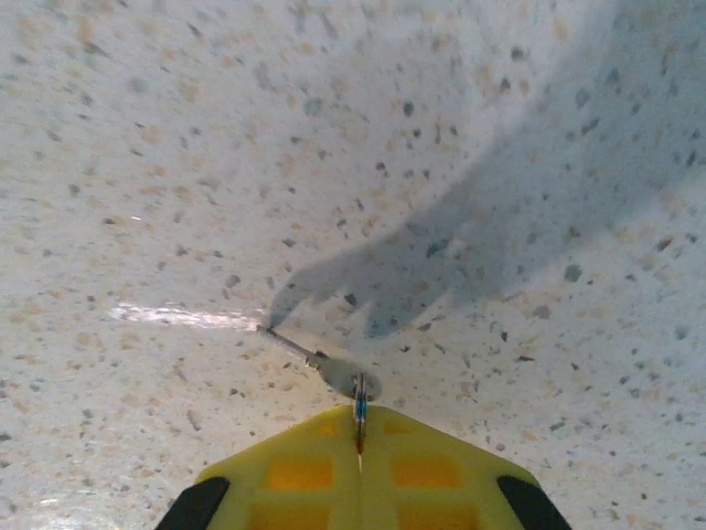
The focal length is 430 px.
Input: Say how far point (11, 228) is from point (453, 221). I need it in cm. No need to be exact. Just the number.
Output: 10
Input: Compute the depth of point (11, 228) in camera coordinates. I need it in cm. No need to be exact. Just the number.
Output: 9
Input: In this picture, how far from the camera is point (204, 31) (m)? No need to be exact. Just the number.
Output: 0.08
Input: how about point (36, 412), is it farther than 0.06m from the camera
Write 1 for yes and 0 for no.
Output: 1
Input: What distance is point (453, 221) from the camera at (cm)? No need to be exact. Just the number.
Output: 9
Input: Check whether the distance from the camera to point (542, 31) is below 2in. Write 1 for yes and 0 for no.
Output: 0
